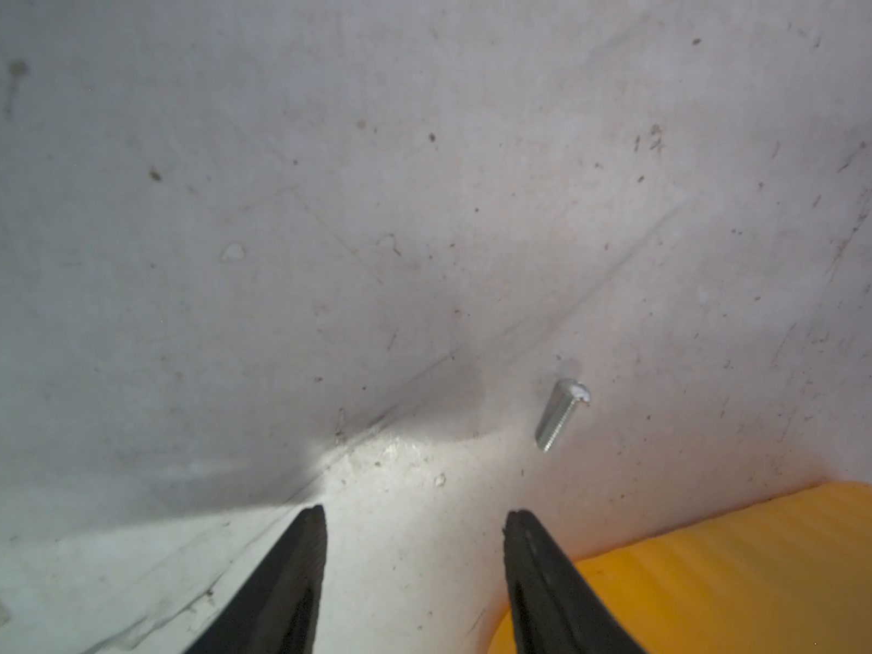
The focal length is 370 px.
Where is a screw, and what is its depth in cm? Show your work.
Location: (569, 391)
Opposite edges: (535, 436), (580, 383)
Size in pixels = sqrt((580 - 535)^2 + (436 - 383)^2) = 70 px
Physical size ≈ 2.1 cm
Depth = focal length * physical size / size in pixels = 370 * 2.1 / 70 = 11.1 cm
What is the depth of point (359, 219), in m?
0.085
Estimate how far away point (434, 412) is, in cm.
10.6
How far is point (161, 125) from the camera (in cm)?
7.0
